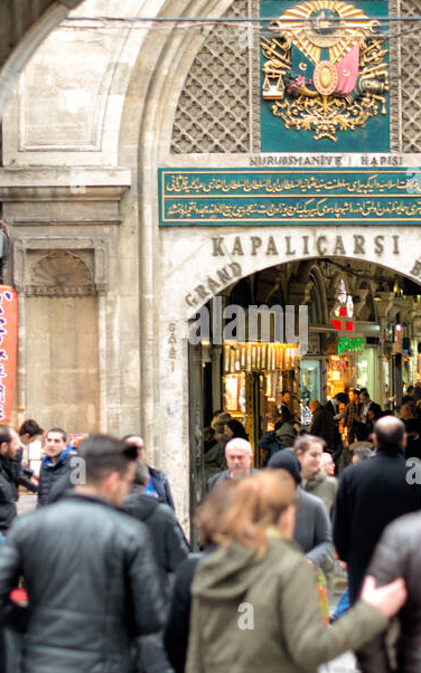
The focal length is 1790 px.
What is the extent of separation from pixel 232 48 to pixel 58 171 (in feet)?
8.10

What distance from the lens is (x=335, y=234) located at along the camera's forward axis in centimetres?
1977

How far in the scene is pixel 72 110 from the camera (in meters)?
19.4

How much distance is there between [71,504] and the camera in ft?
17.6

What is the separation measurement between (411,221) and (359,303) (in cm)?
776

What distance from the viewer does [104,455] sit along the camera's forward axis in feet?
17.6

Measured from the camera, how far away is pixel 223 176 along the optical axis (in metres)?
19.7

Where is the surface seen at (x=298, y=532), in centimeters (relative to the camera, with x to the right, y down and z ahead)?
(44, 99, 897)

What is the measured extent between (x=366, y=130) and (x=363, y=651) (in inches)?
611

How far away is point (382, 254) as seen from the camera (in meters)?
19.7

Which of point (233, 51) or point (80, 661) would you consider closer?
point (80, 661)

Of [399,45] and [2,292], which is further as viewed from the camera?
[399,45]

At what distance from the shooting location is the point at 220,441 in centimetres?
2262

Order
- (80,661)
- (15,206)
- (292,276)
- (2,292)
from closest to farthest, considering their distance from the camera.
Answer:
1. (80,661)
2. (2,292)
3. (15,206)
4. (292,276)

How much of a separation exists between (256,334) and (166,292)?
15.1 feet

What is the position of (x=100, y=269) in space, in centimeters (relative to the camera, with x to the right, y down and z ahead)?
(-119, -72, 1935)

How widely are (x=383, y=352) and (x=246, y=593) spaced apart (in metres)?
25.7

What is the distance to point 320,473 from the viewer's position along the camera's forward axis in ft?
37.0

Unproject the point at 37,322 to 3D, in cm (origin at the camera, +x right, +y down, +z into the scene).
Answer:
(-188, -15, 1944)

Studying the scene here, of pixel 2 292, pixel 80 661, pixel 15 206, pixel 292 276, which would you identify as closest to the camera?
pixel 80 661

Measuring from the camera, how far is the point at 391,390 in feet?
101

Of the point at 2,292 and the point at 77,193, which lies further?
the point at 77,193

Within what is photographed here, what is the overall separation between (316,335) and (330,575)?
17.5 m
